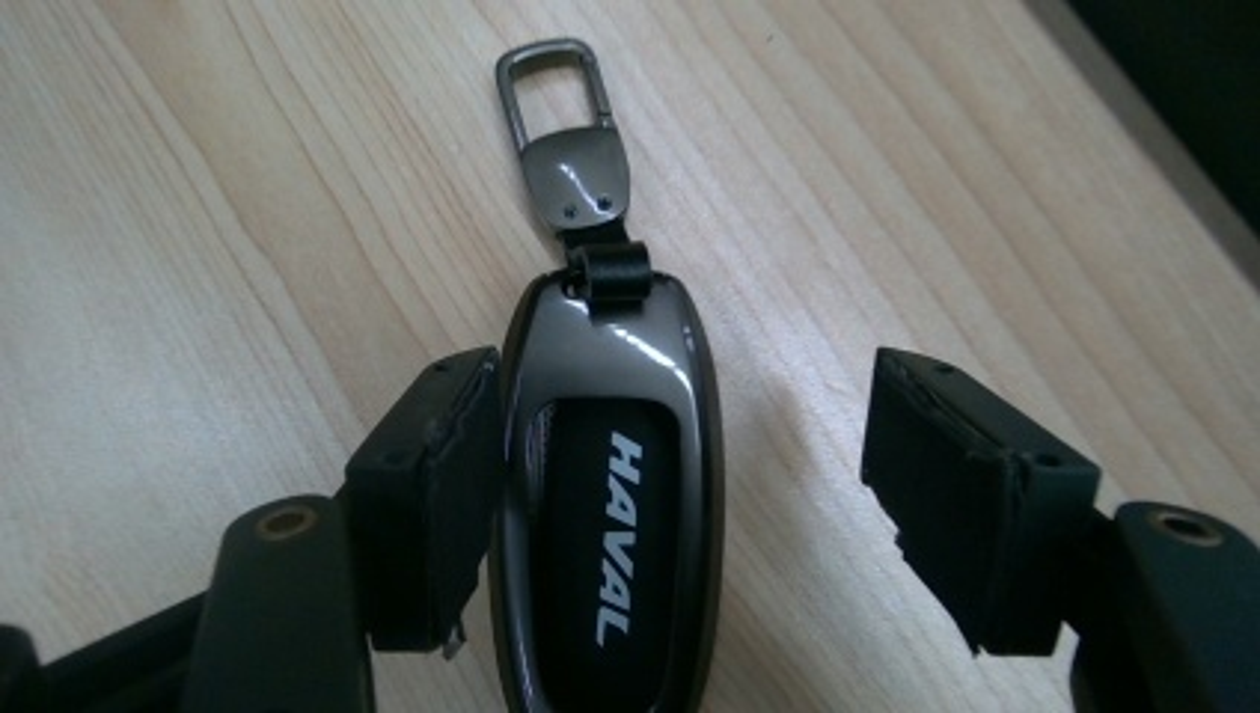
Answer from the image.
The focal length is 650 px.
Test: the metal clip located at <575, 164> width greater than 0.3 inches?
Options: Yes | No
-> Yes
